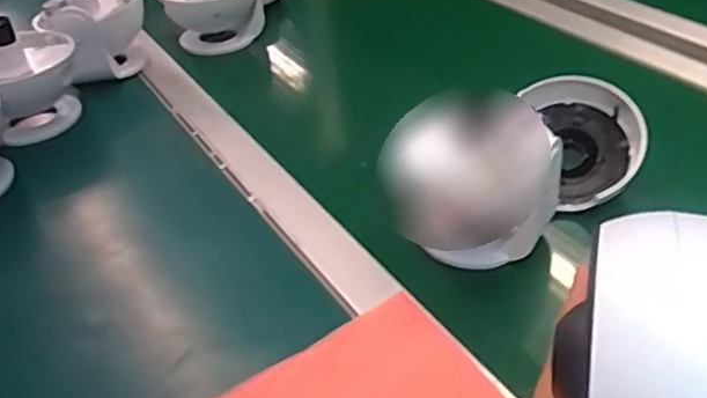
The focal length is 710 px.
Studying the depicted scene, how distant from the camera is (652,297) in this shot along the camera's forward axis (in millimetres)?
224

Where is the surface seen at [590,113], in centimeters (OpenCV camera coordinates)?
(20.7, -7.4, 60.1)

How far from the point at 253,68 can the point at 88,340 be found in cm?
48.5

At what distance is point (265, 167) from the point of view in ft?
2.143

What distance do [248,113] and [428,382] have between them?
24.50 inches

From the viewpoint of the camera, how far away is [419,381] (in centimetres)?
43.3

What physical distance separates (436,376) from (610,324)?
0.725ft

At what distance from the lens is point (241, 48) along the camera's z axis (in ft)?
2.910

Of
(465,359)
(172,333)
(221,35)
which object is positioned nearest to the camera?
(465,359)

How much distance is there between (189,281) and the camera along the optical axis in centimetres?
66.5

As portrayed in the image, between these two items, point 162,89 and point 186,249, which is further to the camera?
point 162,89

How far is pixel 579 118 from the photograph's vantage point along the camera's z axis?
594 mm

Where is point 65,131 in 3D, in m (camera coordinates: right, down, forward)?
(-0.300, -0.072, 0.755)

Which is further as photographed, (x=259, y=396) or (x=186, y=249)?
(x=186, y=249)

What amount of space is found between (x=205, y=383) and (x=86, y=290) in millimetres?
142

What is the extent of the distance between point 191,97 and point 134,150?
8.6 cm

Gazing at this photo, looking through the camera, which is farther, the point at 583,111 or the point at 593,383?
the point at 583,111

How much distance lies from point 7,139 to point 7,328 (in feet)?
0.931

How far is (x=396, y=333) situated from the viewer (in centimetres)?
45.7

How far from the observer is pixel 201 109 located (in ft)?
2.474

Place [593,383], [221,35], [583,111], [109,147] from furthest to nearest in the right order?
[221,35] > [109,147] > [583,111] > [593,383]

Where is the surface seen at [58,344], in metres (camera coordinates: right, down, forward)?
(-0.199, 0.098, 0.503)

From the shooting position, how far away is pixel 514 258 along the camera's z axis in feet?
1.707
